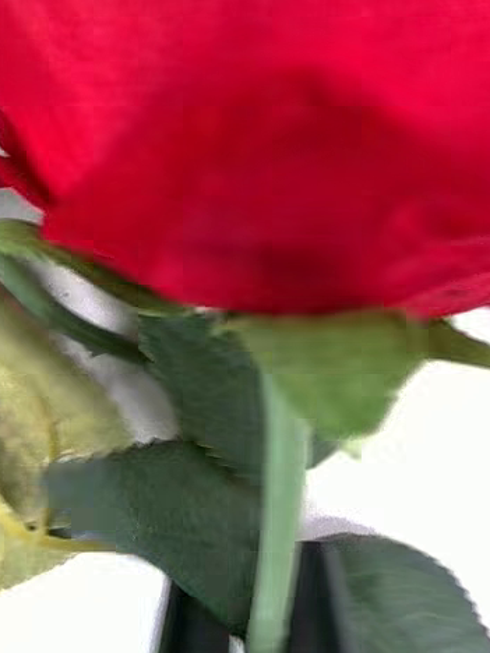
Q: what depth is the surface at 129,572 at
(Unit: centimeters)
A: 12.2 centimeters
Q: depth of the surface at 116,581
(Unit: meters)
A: 0.123 meters
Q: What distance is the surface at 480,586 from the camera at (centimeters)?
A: 11.0 centimeters
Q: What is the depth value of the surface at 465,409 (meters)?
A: 0.102 meters
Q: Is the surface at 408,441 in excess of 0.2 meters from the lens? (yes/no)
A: no
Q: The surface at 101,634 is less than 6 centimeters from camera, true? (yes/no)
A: no
